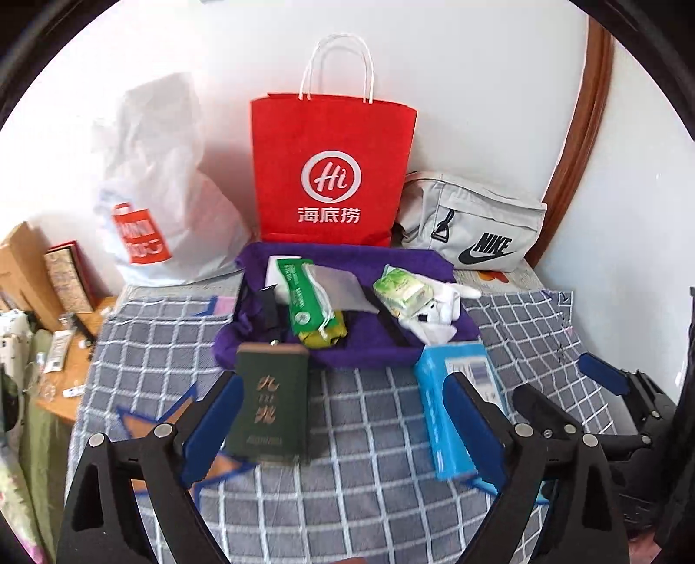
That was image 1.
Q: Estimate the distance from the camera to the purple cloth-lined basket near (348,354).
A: ~31.2 centimetres
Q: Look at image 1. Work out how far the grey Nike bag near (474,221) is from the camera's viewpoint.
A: ~43.1 centimetres
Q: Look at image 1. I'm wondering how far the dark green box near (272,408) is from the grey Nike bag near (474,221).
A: ~44.0 centimetres
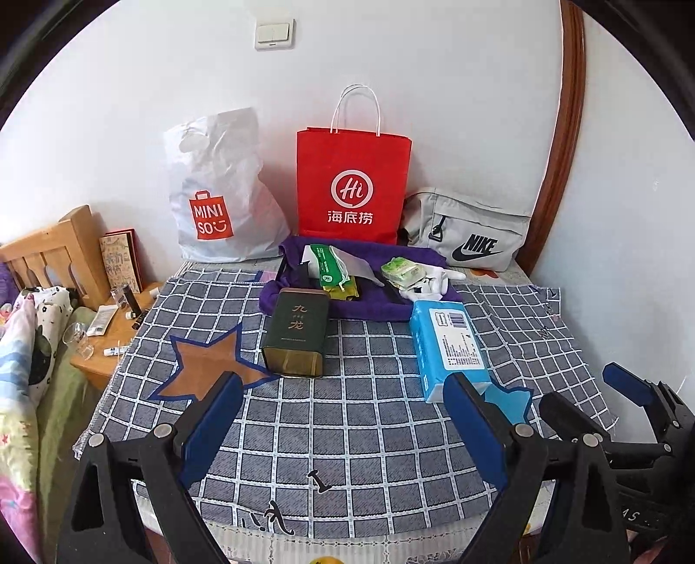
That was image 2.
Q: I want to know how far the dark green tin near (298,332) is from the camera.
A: ~34.6 centimetres
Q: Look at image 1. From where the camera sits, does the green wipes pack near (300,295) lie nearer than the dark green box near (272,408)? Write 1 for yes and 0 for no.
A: 0
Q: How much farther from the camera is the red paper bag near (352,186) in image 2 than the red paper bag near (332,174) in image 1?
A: 15.6 centimetres
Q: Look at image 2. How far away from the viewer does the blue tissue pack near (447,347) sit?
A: ~35.1 centimetres
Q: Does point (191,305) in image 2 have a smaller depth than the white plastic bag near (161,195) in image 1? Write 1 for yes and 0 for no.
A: 0
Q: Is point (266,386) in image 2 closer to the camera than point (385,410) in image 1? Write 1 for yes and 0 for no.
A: 0
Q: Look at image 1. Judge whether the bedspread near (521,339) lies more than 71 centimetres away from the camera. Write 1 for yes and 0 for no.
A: 0
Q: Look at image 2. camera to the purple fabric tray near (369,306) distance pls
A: ~43.8 centimetres
